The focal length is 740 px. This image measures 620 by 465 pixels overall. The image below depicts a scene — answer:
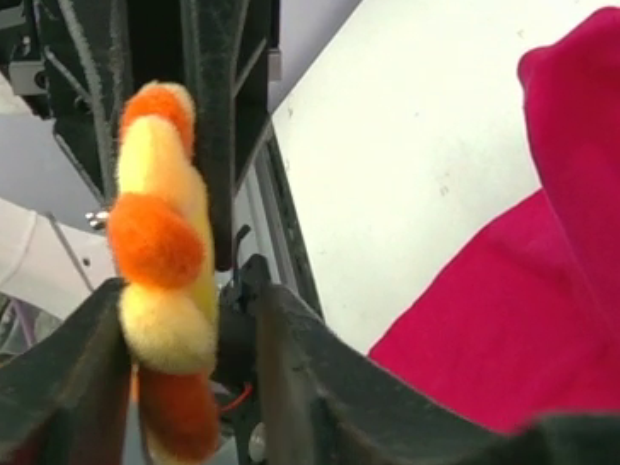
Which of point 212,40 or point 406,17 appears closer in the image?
point 212,40

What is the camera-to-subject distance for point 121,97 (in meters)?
0.153

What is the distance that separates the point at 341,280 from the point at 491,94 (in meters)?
0.176

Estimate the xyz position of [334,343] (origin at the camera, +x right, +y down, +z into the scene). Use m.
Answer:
(0.003, 0.015, 0.106)

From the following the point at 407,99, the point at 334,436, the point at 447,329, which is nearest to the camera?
the point at 334,436

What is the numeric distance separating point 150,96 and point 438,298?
382 mm

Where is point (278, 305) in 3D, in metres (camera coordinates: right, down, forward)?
(-0.006, 0.012, 0.124)

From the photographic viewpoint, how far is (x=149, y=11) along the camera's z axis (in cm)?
18.8

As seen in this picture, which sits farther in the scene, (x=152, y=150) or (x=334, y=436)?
(x=152, y=150)

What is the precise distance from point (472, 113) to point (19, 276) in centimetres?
33.8

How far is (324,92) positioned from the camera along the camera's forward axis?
0.721m

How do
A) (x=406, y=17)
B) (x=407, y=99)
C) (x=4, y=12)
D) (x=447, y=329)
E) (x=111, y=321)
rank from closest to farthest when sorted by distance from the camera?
(x=111, y=321) < (x=4, y=12) < (x=447, y=329) < (x=407, y=99) < (x=406, y=17)

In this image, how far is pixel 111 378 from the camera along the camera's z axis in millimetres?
99

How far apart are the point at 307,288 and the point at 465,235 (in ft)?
0.542

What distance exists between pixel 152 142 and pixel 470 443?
69mm

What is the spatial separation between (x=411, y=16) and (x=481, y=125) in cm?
17.1

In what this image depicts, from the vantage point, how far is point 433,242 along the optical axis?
1.698ft

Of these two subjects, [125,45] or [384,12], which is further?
[384,12]

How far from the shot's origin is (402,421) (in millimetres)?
79

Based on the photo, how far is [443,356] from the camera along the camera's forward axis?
468 millimetres

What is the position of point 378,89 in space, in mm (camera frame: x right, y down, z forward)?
(57, -123, 646)

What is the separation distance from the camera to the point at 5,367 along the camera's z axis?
9.3 cm

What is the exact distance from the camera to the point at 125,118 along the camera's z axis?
124 mm
